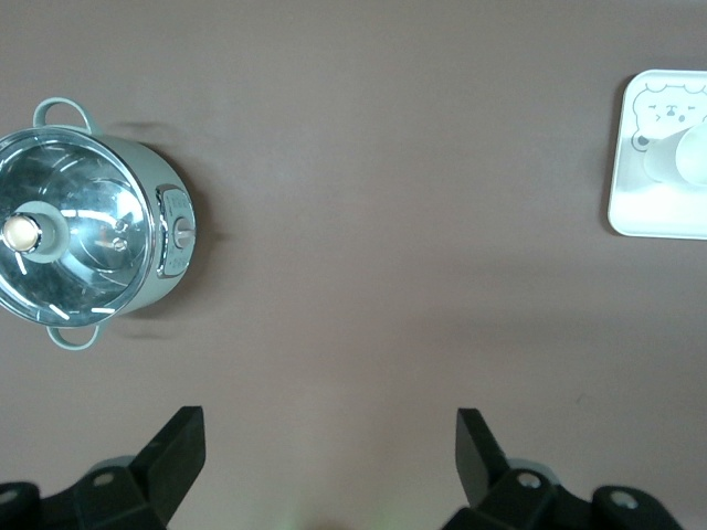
| depth reading for the point at 387,380 | 65.3 cm |
| distance between the point at 477,63 and the point at 141,255 | 51.8 cm |
| estimated depth of the point at 141,255 | 55.4 cm |
| the point at 132,480 z-depth | 11.0 cm |
| the point at 201,360 z-depth | 66.4 cm |
| camera range to the point at 336,157 | 60.9 cm |
| the point at 477,63 z distance from camera | 58.2 cm |
